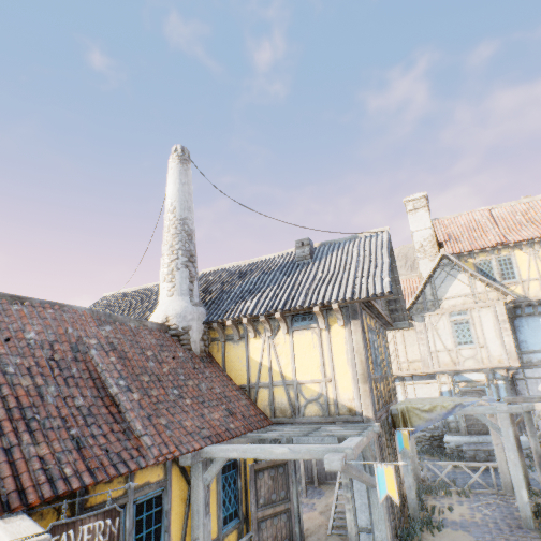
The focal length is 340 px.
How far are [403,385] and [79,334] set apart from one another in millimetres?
17595

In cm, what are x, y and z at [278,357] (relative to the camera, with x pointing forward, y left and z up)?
(940, -22, -245)

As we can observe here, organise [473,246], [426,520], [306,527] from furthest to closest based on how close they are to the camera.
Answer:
[473,246] → [306,527] → [426,520]

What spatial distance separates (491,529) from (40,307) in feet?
38.7

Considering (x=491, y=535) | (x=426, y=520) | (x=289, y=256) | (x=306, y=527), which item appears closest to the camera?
(x=491, y=535)

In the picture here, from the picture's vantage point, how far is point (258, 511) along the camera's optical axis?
7606mm

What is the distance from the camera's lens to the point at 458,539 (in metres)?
8.05

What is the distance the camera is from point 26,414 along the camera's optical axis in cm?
444

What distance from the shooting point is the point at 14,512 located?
3.41 meters

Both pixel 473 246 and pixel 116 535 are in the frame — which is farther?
pixel 473 246

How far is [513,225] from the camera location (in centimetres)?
1822

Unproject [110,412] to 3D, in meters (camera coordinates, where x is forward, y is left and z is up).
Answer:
(5.61, 2.66, -2.38)

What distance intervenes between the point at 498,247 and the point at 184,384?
16852 mm

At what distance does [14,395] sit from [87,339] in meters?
2.01

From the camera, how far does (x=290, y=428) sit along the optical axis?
7947mm

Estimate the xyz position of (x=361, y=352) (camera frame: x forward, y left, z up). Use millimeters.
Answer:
(8490, -2273, -2082)

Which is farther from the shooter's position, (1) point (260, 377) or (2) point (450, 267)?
(2) point (450, 267)

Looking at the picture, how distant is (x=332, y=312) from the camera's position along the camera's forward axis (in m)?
9.11

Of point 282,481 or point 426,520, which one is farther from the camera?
point 426,520

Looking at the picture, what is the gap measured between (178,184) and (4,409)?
861cm

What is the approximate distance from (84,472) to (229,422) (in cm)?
374

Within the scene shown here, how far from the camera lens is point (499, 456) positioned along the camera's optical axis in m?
11.1

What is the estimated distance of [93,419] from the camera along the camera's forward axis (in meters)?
5.23
